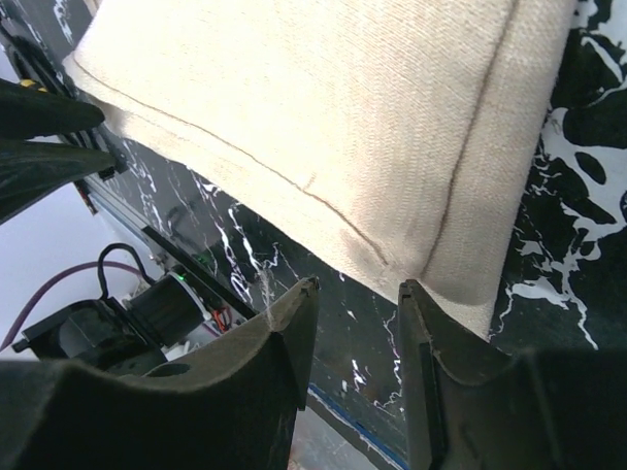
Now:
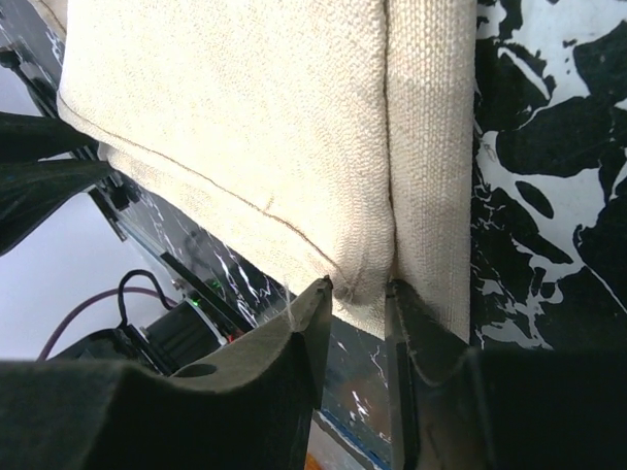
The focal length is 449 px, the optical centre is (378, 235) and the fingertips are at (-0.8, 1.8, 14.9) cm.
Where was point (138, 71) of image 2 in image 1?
[192, 44]
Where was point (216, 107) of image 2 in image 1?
[272, 85]
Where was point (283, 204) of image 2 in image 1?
[324, 183]
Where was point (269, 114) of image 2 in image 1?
[334, 95]
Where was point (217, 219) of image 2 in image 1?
[247, 185]
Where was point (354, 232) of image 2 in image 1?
[399, 214]
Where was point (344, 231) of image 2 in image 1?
[389, 212]
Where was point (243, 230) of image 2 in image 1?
[277, 202]
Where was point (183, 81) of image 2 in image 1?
[241, 57]
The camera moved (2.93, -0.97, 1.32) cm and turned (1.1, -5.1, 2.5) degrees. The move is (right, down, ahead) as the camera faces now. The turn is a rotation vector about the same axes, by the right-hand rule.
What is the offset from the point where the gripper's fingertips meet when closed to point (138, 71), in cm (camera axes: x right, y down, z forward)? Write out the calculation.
Same point in image 1: (192, 44)
Lens distortion: small
Corrected for the turn = (192, 44) rotated by (-1.1, 5.1, -2.5) degrees = (231, 67)
Disparity in x = 231 - 138 = 93 px
Pixels from centre = 231 - 378 = -147 px
Depth = (focal length * move right - pixels from centre * move ahead) / disparity = (449 * 2.93 - (-147) * 1.32) / 93 = (1315.57 - (-194.04)) / 93 = 1509.61 / 93 = 16.2 cm
Right of the camera ~ -8.8 cm
Down from the camera ~ -6.0 cm
From the fingertips = (right, down, depth) - fingertips = (-8.8, -6.0, 16.2) - (-0.8, 1.8, 14.9) = (-8.0, -7.8, 1.3) cm
Is that point where the fingertips would close? no
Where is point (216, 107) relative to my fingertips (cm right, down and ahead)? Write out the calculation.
Same point in image 1: (272, 85)
Lens distortion: small
Corrected for the turn = (272, 85) rotated by (-1.1, 5.1, -2.5) degrees = (308, 101)
Disparity in x = 308 - 216 = 92 px
Pixels from centre = 308 - 378 = -70 px
Depth = (focal length * move right - pixels from centre * move ahead) / disparity = (449 * 2.93 - (-70) * 1.32) / 92 = (1315.57 - (-92.4)) / 92 = 1407.97 / 92 = 15.3 cm
Right of the camera = (x - centre x) * depth / focal length = (216 - 378) * 15.3 / 449 = -5.5 cm
Down from the camera = (y - centre y) * depth / focal length = (107 - 235) * 15.3 / 449 = -4.4 cm
From the fingertips = (right, down, depth) - fingertips = (-5.5, -4.4, 15.3) - (-0.8, 1.8, 14.9) = (-4.7, -6.2, 0.4) cm
Is that point where the fingertips would close? no
